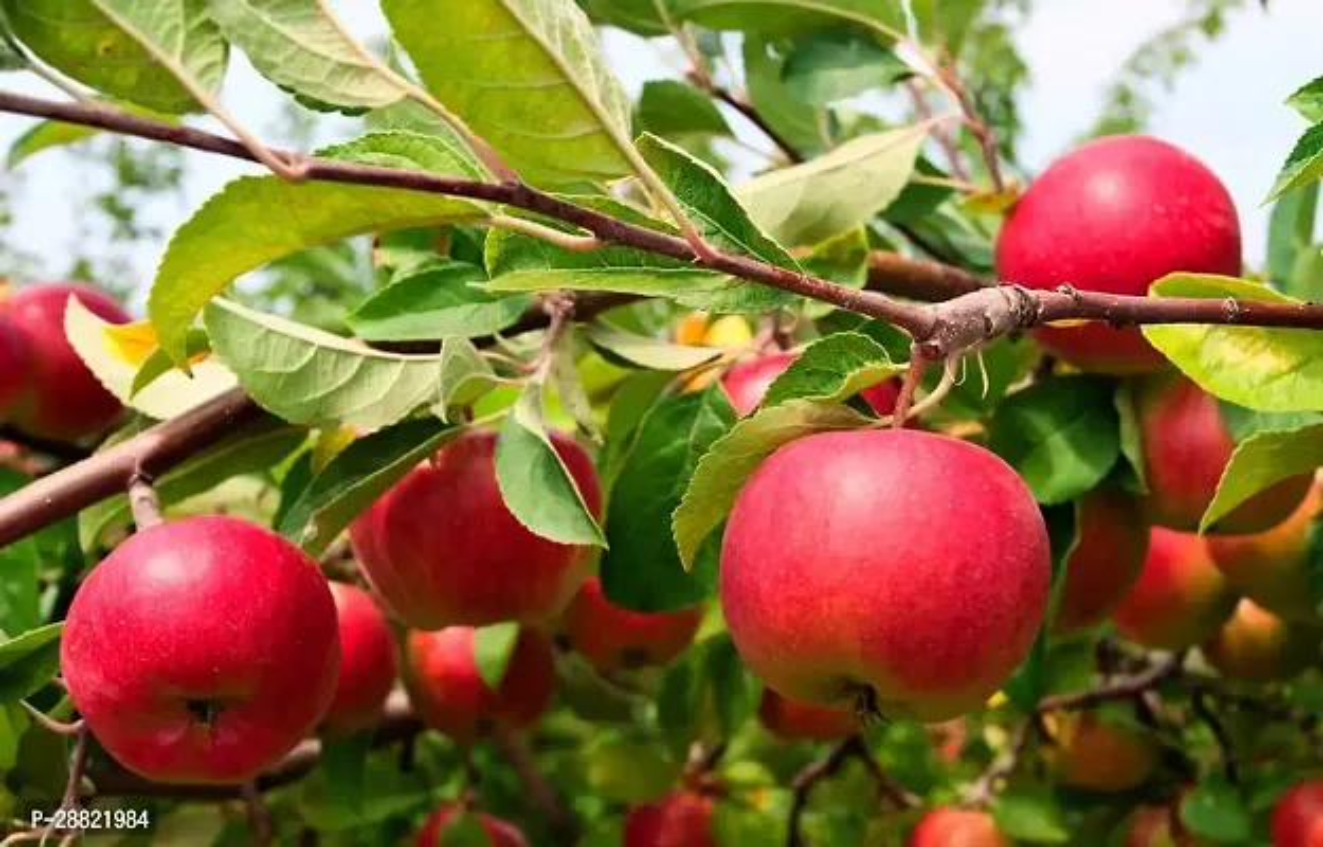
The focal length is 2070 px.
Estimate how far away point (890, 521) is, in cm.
48.6
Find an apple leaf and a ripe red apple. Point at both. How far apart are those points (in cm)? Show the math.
Apple leaf: at (297, 221), depth ≈ 46.7 cm
Ripe red apple: at (885, 570), depth ≈ 48.5 cm
Gap across the image ≈ 15.7 cm
Depth gap = 48.5 - 46.7 = 1.8 cm
Distance = sqrt(gap across the image^2 + depth gap^2) = sqrt(15.7^2 + 1.8^2) = 15.8 cm
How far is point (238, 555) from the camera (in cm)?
55.9
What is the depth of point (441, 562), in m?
0.629
